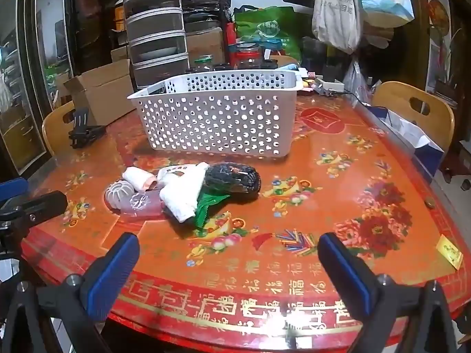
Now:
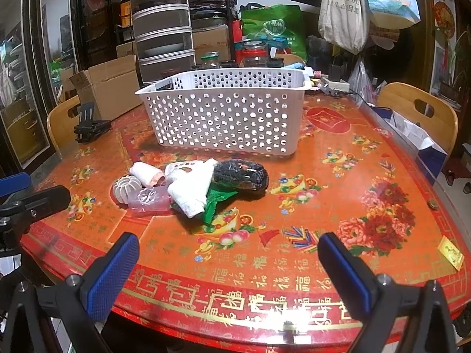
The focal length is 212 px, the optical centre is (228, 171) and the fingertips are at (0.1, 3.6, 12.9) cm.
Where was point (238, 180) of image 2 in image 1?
[230, 183]
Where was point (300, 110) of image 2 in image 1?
[293, 111]
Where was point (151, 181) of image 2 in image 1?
[144, 186]
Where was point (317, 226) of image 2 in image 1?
[310, 228]
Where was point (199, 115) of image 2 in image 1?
[191, 118]
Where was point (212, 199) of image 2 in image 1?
[204, 203]
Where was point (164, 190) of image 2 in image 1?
[156, 194]
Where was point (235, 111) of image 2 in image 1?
[226, 114]
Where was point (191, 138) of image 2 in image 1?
[184, 141]
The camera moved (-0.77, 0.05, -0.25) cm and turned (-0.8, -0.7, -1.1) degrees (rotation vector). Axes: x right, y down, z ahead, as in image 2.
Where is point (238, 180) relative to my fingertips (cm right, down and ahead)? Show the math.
Match in image 1: (230, 183)
Lens distortion: small
With the camera's turn undone = (230, 183) rotated by (0.8, 0.7, 1.1) degrees = (232, 180)
Shift in x = 232 − 238 = -6 px, too small to triangulate
Estimated depth ≈ 26.4 cm
Right of the camera = (x − centre x) × depth ÷ focal length = (238 − 228) × 26.4 ÷ 212 = 1.2 cm
Down from the camera = (y − centre y) × depth ÷ focal length = (180 − 171) × 26.4 ÷ 212 = 1.1 cm
From the fingertips = (right, down, depth) − fingertips = (1.2, 1.1, 26.4) − (0.1, 3.6, 12.9) = (1.1, -2.5, 13.5) cm
Between the fingers? no
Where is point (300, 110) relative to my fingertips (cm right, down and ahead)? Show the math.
Match in image 1: (293, 111)
Lens distortion: small
With the camera's turn undone = (293, 111) rotated by (0.8, 0.7, 1.1) degrees = (297, 109)
Shift in x = 297 − 300 = -3 px, too small to triangulate
Estimated depth ≈ 29.4 cm
Right of the camera ≈ 10.9 cm
Down from the camera ≈ -9.2 cm
From the fingertips = (right, down, depth) − fingertips = (10.9, -9.2, 29.4) − (0.1, 3.6, 12.9) = (10.8, -12.8, 16.5) cm
Between the fingers? no
